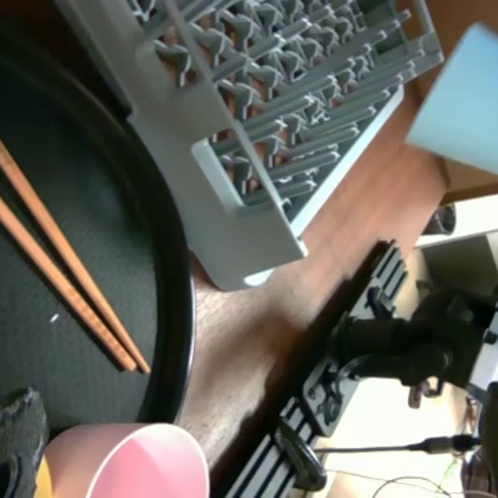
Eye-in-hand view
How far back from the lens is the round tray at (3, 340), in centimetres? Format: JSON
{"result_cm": 26.3}
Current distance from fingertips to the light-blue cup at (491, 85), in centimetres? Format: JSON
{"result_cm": 24.0}
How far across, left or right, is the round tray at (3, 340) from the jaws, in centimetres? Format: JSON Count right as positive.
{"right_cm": -15.4}
